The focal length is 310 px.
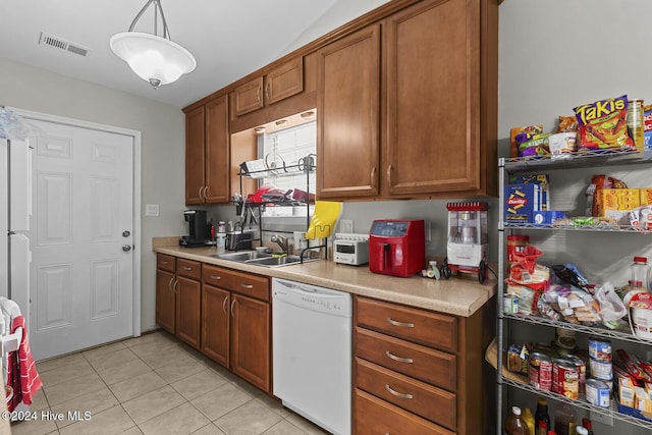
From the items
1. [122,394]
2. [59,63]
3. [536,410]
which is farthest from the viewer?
[59,63]

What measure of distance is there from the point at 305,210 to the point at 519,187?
5.69 ft

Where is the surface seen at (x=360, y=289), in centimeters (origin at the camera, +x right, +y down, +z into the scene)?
(17, 36, 155)

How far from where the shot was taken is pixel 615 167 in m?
1.41

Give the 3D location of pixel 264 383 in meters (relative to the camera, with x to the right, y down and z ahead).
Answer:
(-0.41, 1.09, 2.05)

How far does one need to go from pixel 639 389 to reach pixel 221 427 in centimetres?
200

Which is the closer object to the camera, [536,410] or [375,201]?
[536,410]

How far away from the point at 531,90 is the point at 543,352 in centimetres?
130

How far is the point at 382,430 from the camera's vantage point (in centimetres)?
148

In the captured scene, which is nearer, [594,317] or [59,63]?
[594,317]

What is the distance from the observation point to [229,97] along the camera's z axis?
299 cm

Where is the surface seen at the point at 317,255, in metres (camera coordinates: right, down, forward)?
(-0.07, 0.31, 2.54)

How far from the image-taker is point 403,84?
177 centimetres

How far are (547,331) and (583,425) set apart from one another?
0.40 m

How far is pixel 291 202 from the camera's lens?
2609 mm

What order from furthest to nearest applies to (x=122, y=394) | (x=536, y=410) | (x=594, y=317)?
(x=122, y=394) > (x=536, y=410) > (x=594, y=317)

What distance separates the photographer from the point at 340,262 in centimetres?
214

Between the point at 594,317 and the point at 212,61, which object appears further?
the point at 212,61

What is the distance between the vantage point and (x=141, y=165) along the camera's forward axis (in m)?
3.21

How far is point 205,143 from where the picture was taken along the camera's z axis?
3285 mm

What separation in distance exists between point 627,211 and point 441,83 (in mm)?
980

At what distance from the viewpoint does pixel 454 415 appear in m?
1.27

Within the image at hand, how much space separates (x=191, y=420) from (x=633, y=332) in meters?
2.25
